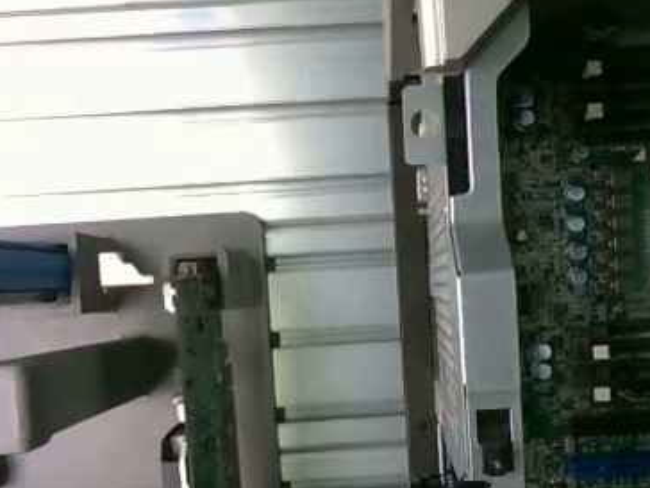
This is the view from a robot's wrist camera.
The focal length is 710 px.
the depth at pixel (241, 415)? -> about 36.9 centimetres
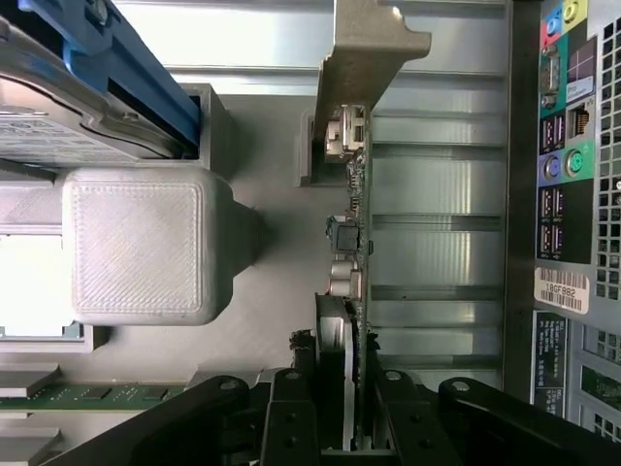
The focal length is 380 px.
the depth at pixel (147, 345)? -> about 20.6 centimetres
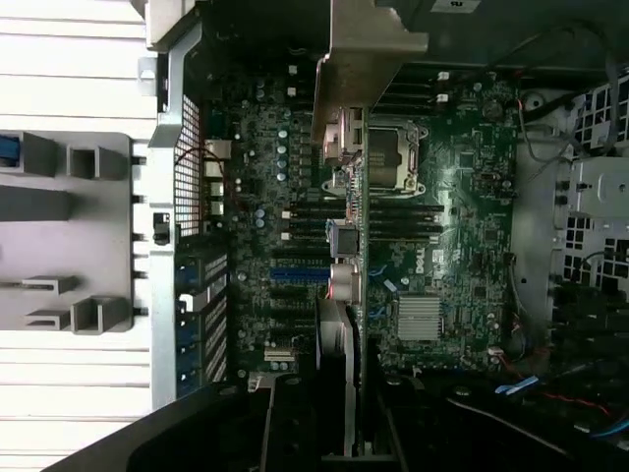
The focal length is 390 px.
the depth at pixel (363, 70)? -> about 10.4 centimetres
